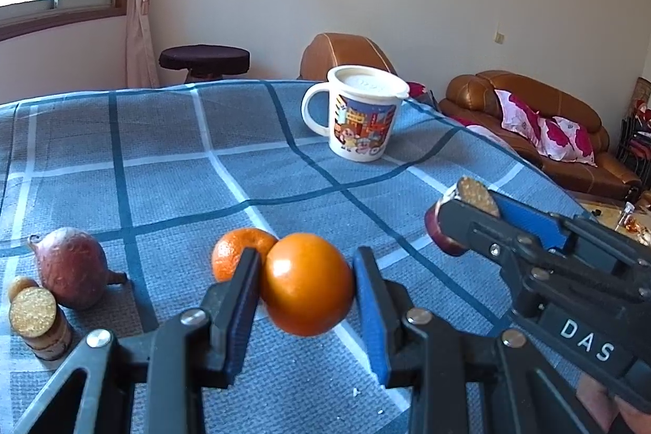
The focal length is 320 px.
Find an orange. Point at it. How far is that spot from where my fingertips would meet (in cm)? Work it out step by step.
Where the fingertips would meet: pixel (305, 258), depth ~ 13.1 cm
Orange: pixel (305, 280), depth ~ 10.1 cm
Ahead = object depth - fingertip depth = 10.1 - 13.1 = -3.0 cm
Right of the fingertips ~ 0.0 cm
Down from the fingertips ~ 0.0 cm
Distance = sqrt(ahead**2 + right**2 + down**2) = sqrt((-3.0)**2 + 0.0**2 + 0.0**2) = 3.0 cm
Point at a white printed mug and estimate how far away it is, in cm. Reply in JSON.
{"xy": [366, 98], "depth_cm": 33.7}
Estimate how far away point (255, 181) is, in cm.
31.1
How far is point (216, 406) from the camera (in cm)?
12.4
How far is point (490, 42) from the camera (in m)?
2.26
